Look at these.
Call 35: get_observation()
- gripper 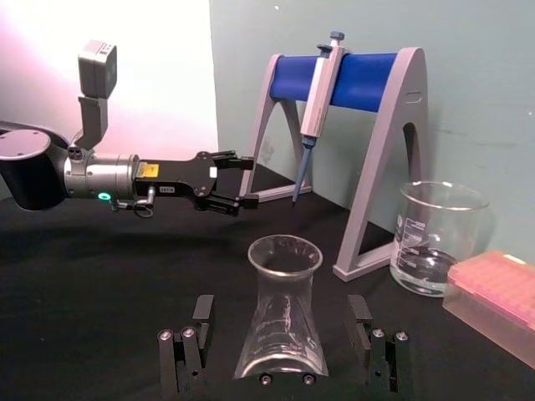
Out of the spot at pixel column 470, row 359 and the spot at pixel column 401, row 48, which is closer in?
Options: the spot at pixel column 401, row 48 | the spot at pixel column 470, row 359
the spot at pixel column 470, row 359
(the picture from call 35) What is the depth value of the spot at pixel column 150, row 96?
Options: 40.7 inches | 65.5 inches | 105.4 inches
40.7 inches
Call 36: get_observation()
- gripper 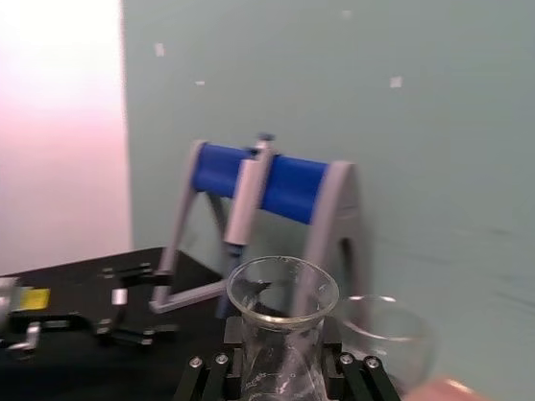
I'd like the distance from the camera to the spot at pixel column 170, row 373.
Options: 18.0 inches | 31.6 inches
18.0 inches
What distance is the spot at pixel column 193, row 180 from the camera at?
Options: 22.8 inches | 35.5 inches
22.8 inches
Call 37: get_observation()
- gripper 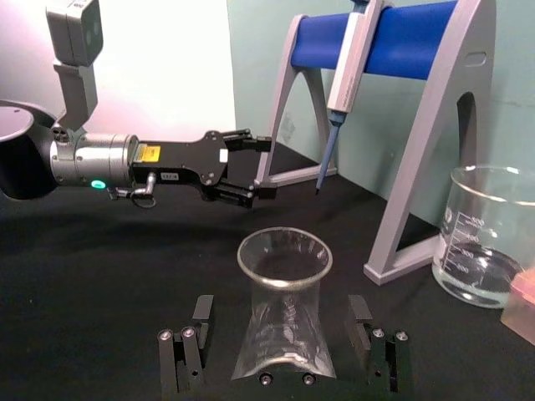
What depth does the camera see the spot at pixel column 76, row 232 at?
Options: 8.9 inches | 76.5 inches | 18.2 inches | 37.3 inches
18.2 inches
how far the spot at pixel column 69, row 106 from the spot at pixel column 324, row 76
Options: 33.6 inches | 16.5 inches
16.5 inches
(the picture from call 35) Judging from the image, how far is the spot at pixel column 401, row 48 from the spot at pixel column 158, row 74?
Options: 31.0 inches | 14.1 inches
31.0 inches
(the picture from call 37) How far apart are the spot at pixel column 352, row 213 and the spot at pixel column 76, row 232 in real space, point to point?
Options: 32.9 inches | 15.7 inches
15.7 inches
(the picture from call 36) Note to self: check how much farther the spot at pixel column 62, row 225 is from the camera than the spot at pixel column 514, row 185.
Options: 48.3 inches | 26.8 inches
26.8 inches
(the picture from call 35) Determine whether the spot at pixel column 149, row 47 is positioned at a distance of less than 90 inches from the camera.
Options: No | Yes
Yes
